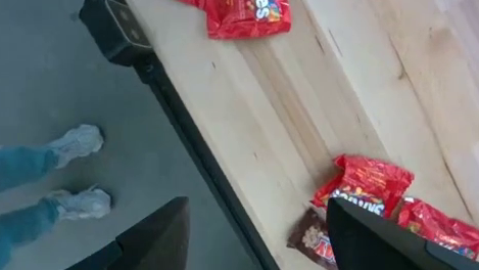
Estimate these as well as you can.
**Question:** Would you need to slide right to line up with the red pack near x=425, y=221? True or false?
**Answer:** true

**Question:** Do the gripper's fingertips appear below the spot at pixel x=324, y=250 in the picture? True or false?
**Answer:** False.

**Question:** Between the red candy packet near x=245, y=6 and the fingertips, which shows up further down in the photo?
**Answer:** In the photo, the fingertips appear further down.

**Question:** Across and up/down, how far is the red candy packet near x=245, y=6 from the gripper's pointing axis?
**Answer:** You'd move 0.3 cm to the left and 7.8 cm up.

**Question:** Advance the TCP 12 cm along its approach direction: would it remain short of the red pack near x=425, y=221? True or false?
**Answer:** true

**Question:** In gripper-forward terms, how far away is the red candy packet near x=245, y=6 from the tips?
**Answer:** Roughly 21.0 cm ahead of the tips.

